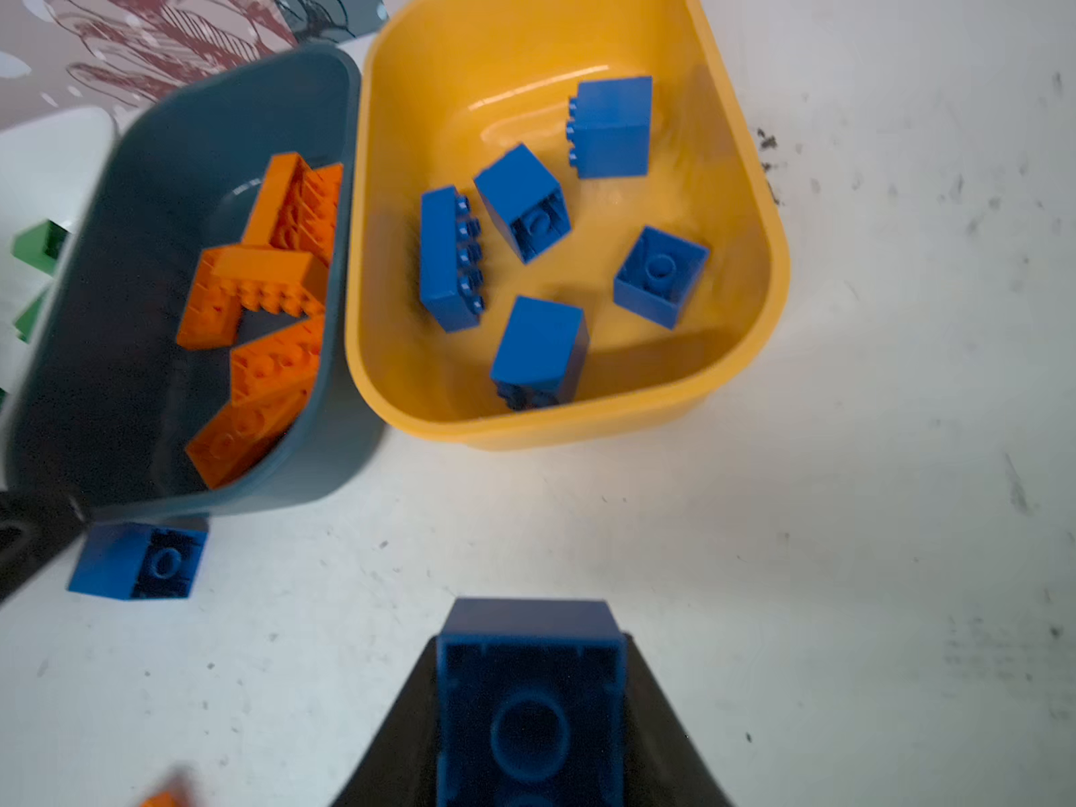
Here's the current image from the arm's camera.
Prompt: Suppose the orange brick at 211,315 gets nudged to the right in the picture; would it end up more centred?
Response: yes

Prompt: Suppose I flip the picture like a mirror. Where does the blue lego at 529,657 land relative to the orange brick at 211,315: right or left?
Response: left

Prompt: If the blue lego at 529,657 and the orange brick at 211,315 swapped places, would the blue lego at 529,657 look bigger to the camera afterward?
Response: no

